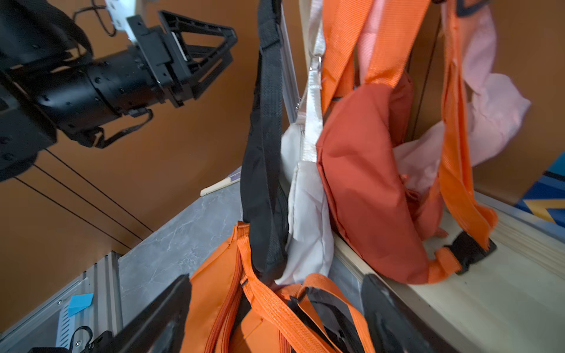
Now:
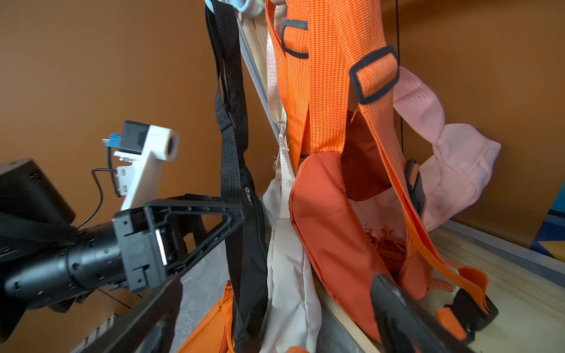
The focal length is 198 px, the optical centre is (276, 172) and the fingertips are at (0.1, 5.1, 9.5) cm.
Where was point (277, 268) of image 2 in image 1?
[300, 205]
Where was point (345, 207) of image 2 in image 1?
[388, 145]
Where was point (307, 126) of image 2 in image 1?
[351, 58]
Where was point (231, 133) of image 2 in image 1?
[276, 52]
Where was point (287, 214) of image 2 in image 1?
[312, 155]
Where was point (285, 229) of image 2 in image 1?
[309, 170]
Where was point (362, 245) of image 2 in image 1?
[394, 184]
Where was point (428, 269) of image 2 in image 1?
[441, 212]
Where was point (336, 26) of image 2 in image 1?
out of view
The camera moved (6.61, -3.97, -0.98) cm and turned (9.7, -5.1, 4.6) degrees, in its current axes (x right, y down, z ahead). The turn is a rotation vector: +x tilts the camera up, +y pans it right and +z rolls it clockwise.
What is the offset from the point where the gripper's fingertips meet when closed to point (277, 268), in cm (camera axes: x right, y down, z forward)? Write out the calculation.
In image 1: (300, 205)
Lens distortion: small
Corrected for the turn = (300, 205) rotated by (-9.7, 5.1, -4.6) degrees = (324, 239)
Parallax in x = 324 - 277 = 47 px
Pixels from centre = 324 - 276 = 48 px
Depth = (focal length × move right - pixels from centre × move ahead) / parallax = (198 × 6.61 - 48 × (-0.98)) / 47 = (1308.78 - (-47.04)) / 47 = 1355.82 / 47 = 28.8 cm
Right of the camera ≈ 0.1 cm
Down from the camera ≈ 13.0 cm
Offset = (right, down, depth) - fingertips = (0.1, 13.0, 28.8) - (0.1, 5.1, 9.5) = (0.0, 7.9, 19.3) cm
Is that point where the fingertips would close? no
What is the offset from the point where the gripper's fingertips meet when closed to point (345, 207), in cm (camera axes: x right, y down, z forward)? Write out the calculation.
In image 1: (388, 145)
Lens distortion: small
Corrected for the turn = (388, 145) rotated by (-9.7, 5.1, -4.6) degrees = (410, 168)
Parallax in x = 410 - 345 = 65 px
Pixels from centre = 410 - 276 = 134 px
Depth = (focal length × move right - pixels from centre × move ahead) / parallax = (198 × 6.61 - 134 × (-0.98)) / 65 = (1308.78 - (-131.32)) / 65 = 1440.1 / 65 = 22.2 cm
Right of the camera ≈ 7.8 cm
Down from the camera ≈ 3.6 cm
Offset = (right, down, depth) - fingertips = (7.8, 3.6, 22.2) - (0.1, 5.1, 9.5) = (7.7, -1.5, 12.7) cm
Is that point where the fingertips would close? no
